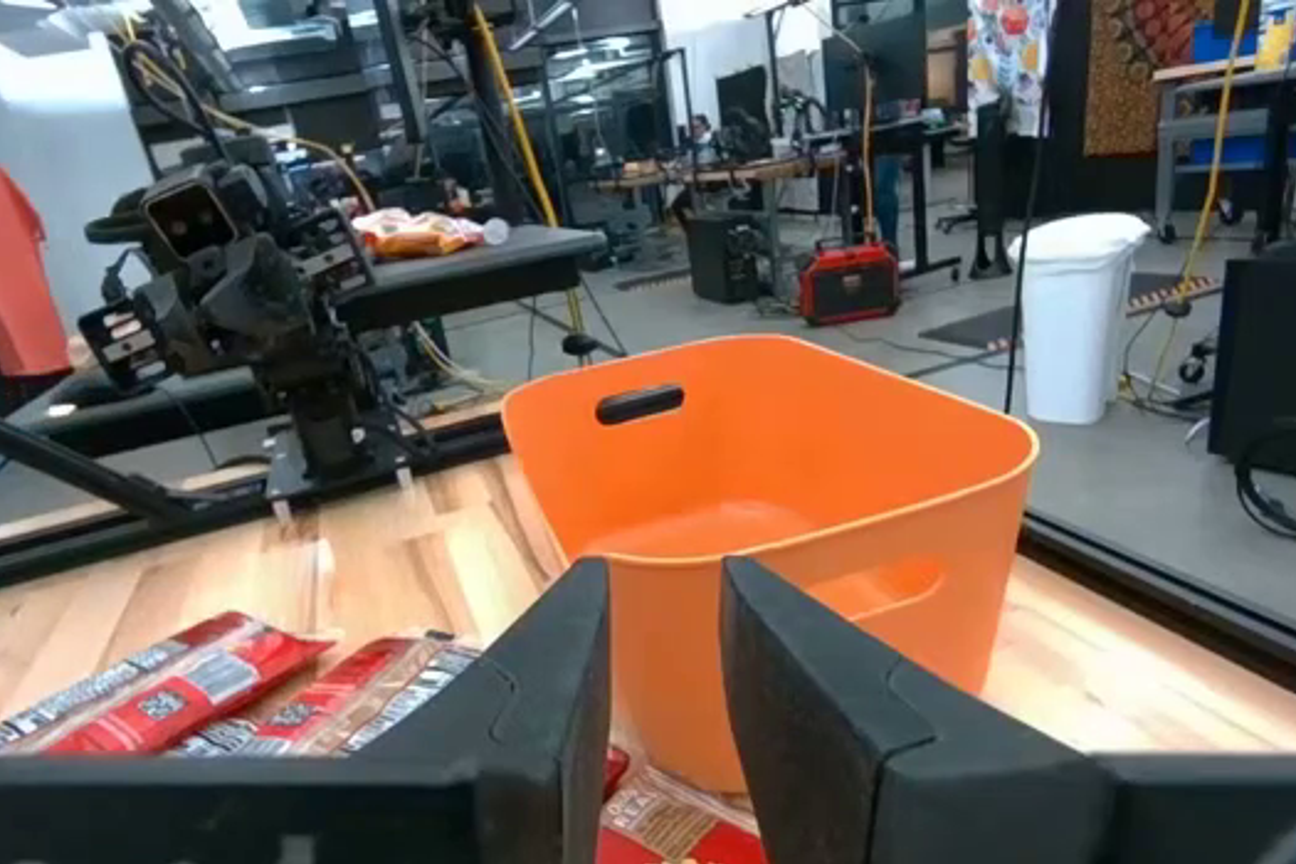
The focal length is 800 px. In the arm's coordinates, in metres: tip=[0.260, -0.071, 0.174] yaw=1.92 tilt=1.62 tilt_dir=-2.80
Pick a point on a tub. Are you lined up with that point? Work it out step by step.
Tub: pixel (803, 494)
Where the gripper would land, going straight down: below the image
Gap right in the image ≈ 0.097 m
Gap up in the image ≈ 0.367 m
Image right, in the arm's axes = (cos(yaw), sin(yaw)) = (cos(1.92), sin(1.92)) = (-0.342, 0.940)
Image up, in the arm's axes = (-sin(yaw), cos(yaw)) = (-0.940, -0.342)
Move = gap right × image right + gap up × image up = 0.097 × (-0.342, 0.940) + 0.367 × (-0.940, -0.342) = (-0.378, -0.034) m
New position = tip + move = (0.260, -0.071) + (-0.378, -0.034) = (-0.118, -0.105) m
Length of the move = √((-0.378)² + (-0.034)²) = 0.380 m
Lined up (within 0.02 m)? 0.380 ≥ 0.02, so no
